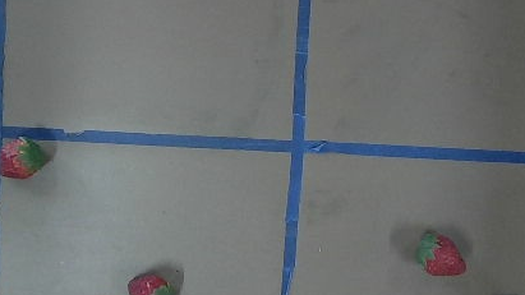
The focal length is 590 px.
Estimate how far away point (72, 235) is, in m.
0.48
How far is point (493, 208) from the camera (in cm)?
49.2
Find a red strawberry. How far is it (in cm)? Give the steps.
Location: (438, 254)
Opposite edges: (417, 253), (459, 253)
Span in pixels = 459 − 417 = 42 px
Actual span ≈ 3.2 cm
Distance from the camera = focal length × actual span / span in pixels = 590 × 3.2 / 42 = 45.0 cm
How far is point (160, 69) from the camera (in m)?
0.48
